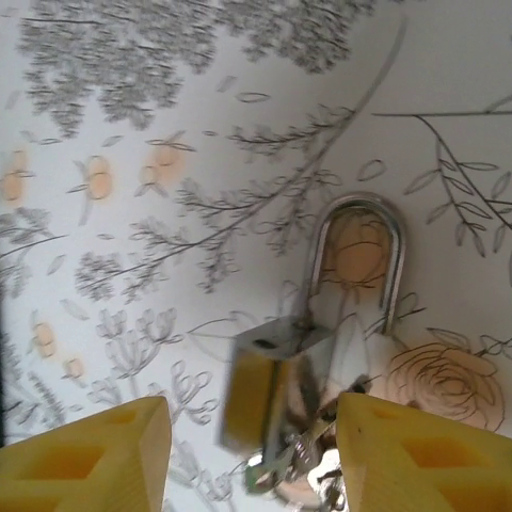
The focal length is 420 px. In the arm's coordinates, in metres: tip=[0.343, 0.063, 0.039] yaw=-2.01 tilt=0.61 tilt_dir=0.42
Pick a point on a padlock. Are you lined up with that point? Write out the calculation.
Padlock: pixel (272, 395)
Going straight down, the gripper lands at: (258, 410)
Offset right in the picture: about 0.003 m
Offset up in the picture: about 0.005 m
Picture right, in the arm's axes = (cos(yaw), sin(yaw)) = (cos(-2.01), sin(-2.01)) = (-0.425, -0.905)
Picture up, in the arm's axes = (-sin(yaw), cos(yaw)) = (0.905, -0.425)
Move = offset right * picture right + offset up * picture up = 0.003 * (-0.425, -0.905) + 0.005 * (0.905, -0.425) = (0.003, -0.005) m
Target = tip + move = (0.343, 0.063) + (0.003, -0.005) = (0.346, 0.058) m
Distance to move = sqrt(0.003^2 + (-0.005)^2) = 0.006 m
Lined up (within 0.02 m)? 0.006 < 0.02, so yes
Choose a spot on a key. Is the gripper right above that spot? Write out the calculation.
Key: pixel (294, 476)
Going straight down, the gripper lands at: (258, 410)
Offset right in the picture: about -0.001 m
Offset up in the picture: about -0.029 m
Picture right, in the arm's axes = (cos(yaw), sin(yaw)) = (cos(-2.01), sin(-2.01)) = (-0.425, -0.905)
Picture up, in the arm's axes = (-sin(yaw), cos(yaw)) = (0.905, -0.425)
Move = offset right * picture right + offset up * picture up = -0.001 * (-0.425, -0.905) + (-0.029) * (0.905, -0.425) = (-0.026, 0.013) m
Target = tip + move = (0.343, 0.063) + (-0.026, 0.013) = (0.317, 0.076) m
Distance to move = sqrt((-0.026)^2 + 0.013^2) = 0.029 m
Lined up (within 0.02 m)? 0.029 >= 0.02, so no
